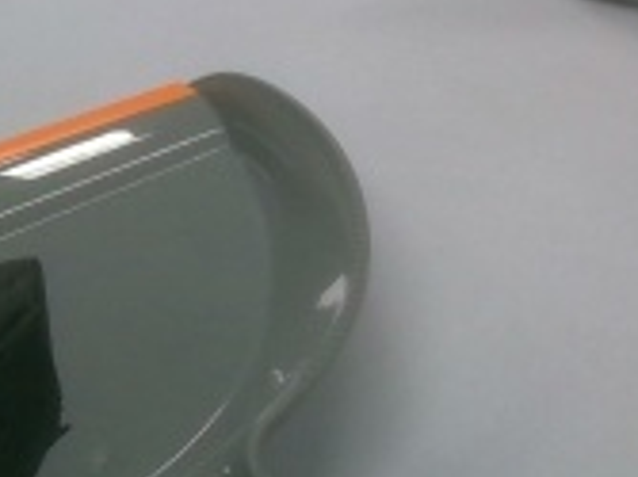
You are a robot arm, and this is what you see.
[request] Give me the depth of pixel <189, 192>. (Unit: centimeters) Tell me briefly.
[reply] Pixel <189, 192> has a depth from the camera of 23.6 cm.
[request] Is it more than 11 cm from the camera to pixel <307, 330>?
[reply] Yes
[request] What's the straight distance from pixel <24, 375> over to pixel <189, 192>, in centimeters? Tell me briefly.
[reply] The 3D distance between pixel <24, 375> and pixel <189, 192> comes to 15.7 cm.
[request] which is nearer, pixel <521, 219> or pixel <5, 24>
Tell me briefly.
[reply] From the camera's viewpoint, the closer of pixel <521, 219> and pixel <5, 24> is pixel <521, 219>.
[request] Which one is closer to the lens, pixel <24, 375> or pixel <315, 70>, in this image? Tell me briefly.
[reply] Comparing pixel <24, 375> with pixel <315, 70>, the nearer to the camera is pixel <24, 375>.
